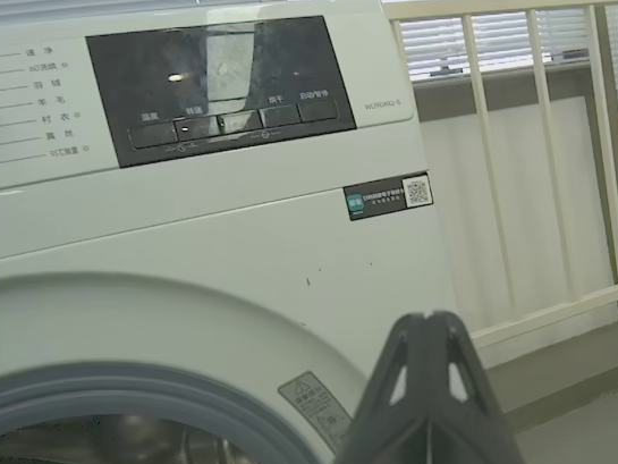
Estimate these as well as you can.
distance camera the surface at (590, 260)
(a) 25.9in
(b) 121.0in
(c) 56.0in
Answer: c
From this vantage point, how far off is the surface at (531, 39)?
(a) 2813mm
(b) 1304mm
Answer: b
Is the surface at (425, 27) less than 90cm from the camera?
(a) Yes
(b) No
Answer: b
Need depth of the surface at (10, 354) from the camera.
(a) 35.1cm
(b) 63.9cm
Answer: a
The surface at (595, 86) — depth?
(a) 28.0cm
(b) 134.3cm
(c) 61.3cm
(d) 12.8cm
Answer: b
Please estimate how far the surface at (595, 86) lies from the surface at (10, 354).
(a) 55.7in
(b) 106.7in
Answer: a
